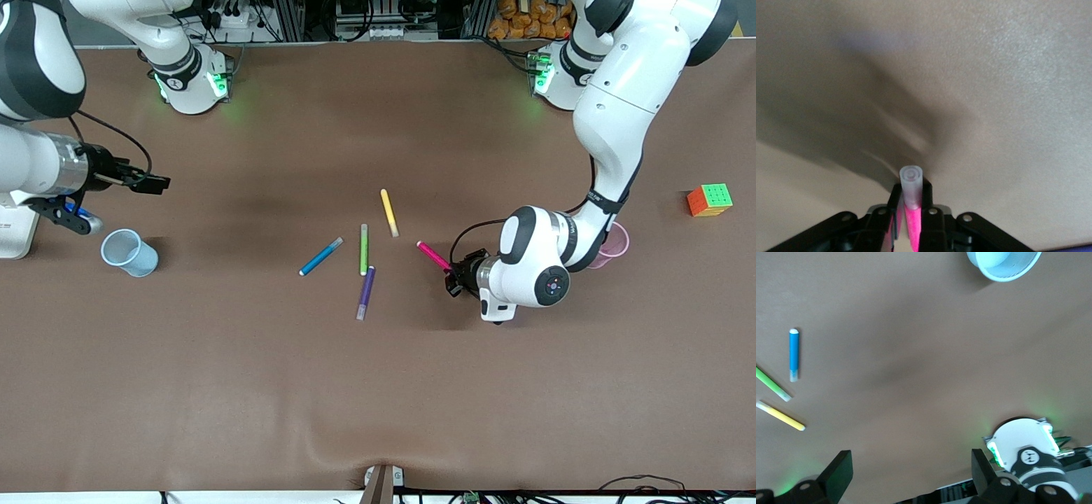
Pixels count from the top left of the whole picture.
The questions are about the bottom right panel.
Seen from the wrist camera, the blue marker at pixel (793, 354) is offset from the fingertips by 271 millimetres to the left.
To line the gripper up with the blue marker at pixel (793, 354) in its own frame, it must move 80 millimetres up.
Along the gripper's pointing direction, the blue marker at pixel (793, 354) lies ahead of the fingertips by 285 millimetres.
